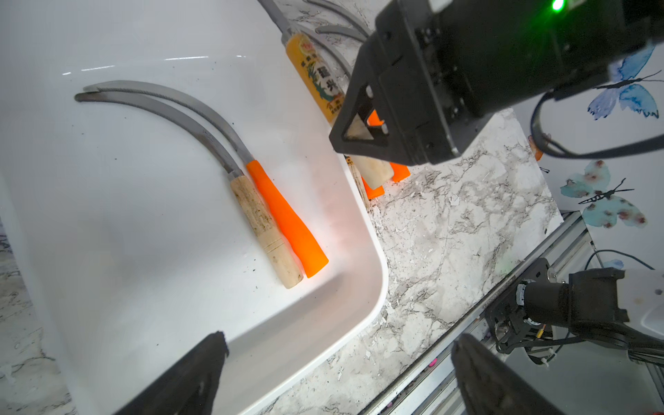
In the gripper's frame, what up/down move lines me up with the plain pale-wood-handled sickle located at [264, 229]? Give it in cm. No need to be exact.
Down by 4 cm.
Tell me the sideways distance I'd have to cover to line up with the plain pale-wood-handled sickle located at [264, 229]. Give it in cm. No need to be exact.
Left by 8 cm.
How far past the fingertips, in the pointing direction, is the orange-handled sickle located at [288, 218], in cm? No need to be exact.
18 cm.
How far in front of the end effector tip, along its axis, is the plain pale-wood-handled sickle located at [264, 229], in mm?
158 mm.
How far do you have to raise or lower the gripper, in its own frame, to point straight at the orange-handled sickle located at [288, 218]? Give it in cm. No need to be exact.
Down by 4 cm.
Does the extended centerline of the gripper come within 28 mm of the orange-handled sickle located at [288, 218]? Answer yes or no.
No.
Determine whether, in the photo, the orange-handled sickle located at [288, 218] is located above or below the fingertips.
Above.
